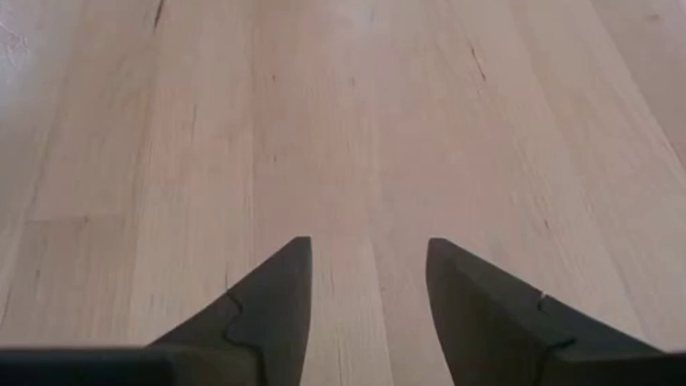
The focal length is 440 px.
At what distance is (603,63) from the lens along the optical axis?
0.224 m

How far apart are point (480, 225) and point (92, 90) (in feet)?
0.632

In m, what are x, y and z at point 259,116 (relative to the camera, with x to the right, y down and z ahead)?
(-0.039, -0.036, 0.206)

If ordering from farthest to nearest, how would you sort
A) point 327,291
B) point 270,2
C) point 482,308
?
point 270,2, point 327,291, point 482,308

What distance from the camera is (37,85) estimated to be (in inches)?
8.47

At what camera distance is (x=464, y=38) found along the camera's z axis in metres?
0.232

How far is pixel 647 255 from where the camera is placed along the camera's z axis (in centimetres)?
17.5

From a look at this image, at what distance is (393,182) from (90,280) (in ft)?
0.416

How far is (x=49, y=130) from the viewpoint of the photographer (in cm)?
20.2

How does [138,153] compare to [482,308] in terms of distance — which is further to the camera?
[138,153]

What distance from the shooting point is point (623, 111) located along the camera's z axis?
20.9 cm

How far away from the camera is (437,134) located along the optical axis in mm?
202

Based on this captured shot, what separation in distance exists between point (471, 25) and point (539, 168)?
3.59 inches

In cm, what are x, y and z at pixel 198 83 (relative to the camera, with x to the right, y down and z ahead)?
(-7.1, -5.4, 21.6)

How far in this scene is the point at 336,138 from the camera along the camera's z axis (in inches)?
7.91

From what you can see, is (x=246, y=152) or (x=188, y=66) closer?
(x=246, y=152)

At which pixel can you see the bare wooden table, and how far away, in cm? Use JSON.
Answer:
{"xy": [348, 96], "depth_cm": 21.3}

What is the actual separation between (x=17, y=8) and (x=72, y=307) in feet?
0.607
